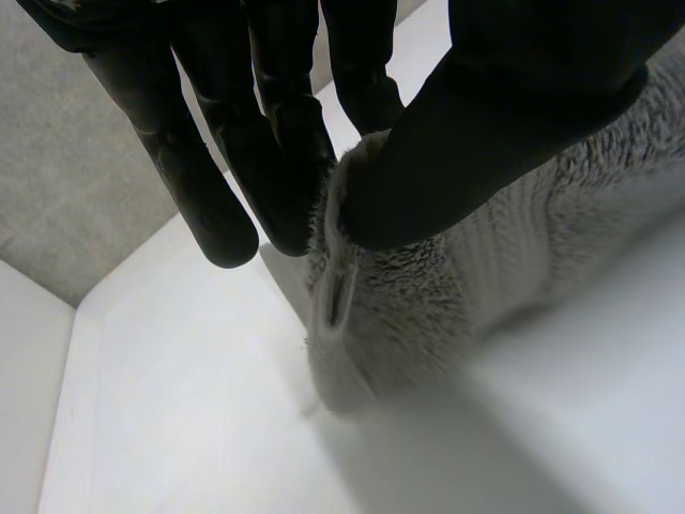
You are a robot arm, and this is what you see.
Q: In this picture, how far from the camera is pixel column 31, row 280 (millimeters)? Use a full sentence.
A: The image puts pixel column 31, row 280 at a depth of 679 millimetres.
Q: Compare the depth of pixel column 622, row 439 and pixel column 27, row 106. Which is farther? Use a full sentence.
A: Of pixel column 622, row 439 and pixel column 27, row 106, the camera is farther from pixel column 27, row 106.
Q: how much further is pixel column 111, row 178 than pixel column 106, row 411 from the cam
Report lengths in millimeters. Use a full sentence.
A: Relative to pixel column 106, row 411, pixel column 111, row 178 is further back by 262 millimetres.
Q: How far from pixel column 31, row 280 is pixel column 55, row 54 (millimeters)? Use a full sentence.
A: The 3D distance between pixel column 55, row 54 and pixel column 31, row 280 comes to 351 millimetres.
Q: Depth reading at pixel column 55, row 54 (millimeters)? Use a full sentence.
A: The distance from the camera to pixel column 55, row 54 comes out to 591 millimetres.
Q: Compute the depth of pixel column 198, row 455 in camera coordinates. Report lengths in millimeters. Use a full sentence.
A: Pixel column 198, row 455 has a depth from the camera of 299 millimetres.
Q: Find the real distance, not the image one, between pixel column 198, row 455 and pixel column 111, row 178. Report lengths in millimeters. Use a full sentence.
A: Measured in 3D, the distance from pixel column 198, row 455 to pixel column 111, row 178 is 541 millimetres.
